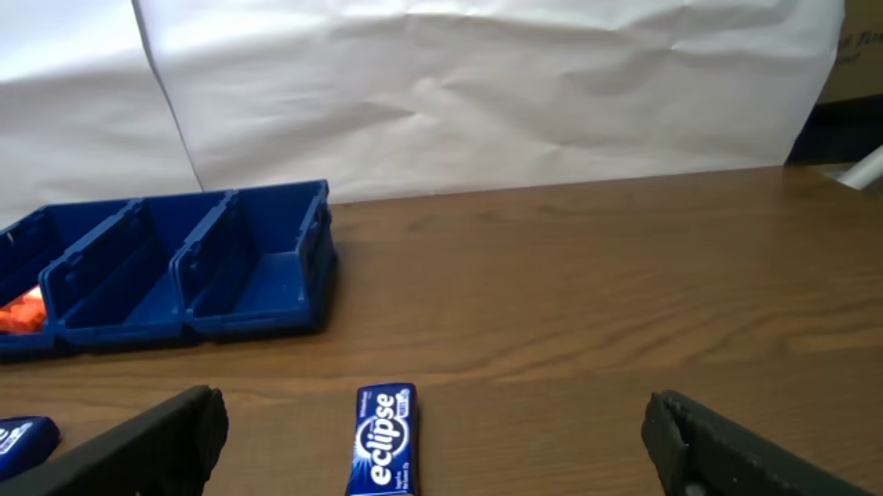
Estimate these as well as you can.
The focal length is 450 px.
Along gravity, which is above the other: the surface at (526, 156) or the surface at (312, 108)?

the surface at (312, 108)

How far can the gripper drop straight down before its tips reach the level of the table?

6.7 inches

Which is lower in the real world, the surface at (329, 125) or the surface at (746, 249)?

the surface at (746, 249)

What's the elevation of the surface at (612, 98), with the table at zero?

4.5 inches

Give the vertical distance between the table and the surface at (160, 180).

2.2 inches

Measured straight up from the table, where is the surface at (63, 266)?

3.1 inches

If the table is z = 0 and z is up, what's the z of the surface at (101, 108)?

5.9 inches

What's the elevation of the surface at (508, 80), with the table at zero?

5.7 inches

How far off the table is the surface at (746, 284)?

0.0 inches

